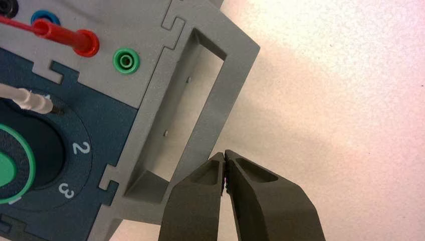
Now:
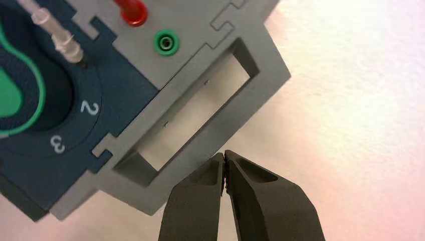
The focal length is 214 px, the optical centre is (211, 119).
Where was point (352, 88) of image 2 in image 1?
out of view
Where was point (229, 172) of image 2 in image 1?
on the gripper
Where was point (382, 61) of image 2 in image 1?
out of view
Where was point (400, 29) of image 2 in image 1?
out of view
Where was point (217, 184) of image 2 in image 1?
on the gripper
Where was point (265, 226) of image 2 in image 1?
on the gripper
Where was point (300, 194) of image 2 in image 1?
on the gripper
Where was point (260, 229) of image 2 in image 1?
on the gripper
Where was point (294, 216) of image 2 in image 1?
on the gripper
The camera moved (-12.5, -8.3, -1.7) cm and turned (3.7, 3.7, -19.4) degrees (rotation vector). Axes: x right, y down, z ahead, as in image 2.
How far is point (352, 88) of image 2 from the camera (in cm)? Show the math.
Match in image 1: out of view, so can't triangulate
Depth by eye ~ 21.1 cm
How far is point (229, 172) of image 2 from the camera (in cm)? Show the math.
Match in image 1: it moves with the camera, so can't triangulate
Depth by eye ~ 12.2 cm
